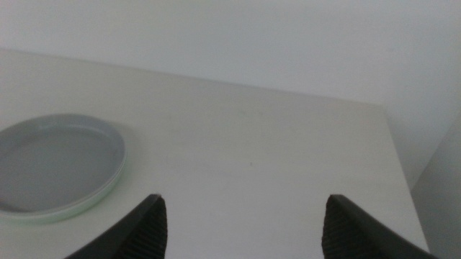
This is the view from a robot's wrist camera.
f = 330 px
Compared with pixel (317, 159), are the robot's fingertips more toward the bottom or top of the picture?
Bottom.
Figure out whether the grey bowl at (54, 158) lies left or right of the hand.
Left.
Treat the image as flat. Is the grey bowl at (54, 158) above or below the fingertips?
Above.
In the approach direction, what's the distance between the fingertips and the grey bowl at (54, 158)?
12.0 inches.
